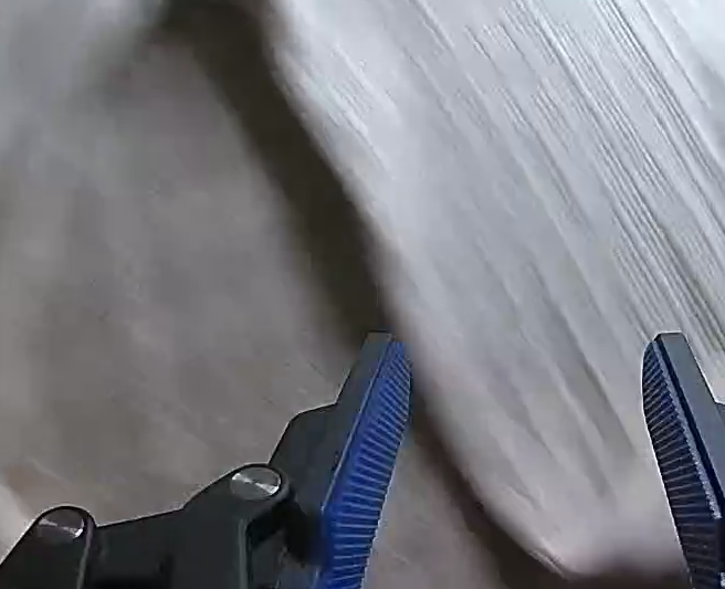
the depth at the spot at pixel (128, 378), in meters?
0.197

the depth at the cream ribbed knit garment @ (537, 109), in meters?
0.238

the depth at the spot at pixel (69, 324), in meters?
0.199

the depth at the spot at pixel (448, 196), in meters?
0.224

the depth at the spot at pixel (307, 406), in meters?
0.200

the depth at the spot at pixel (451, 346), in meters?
0.208

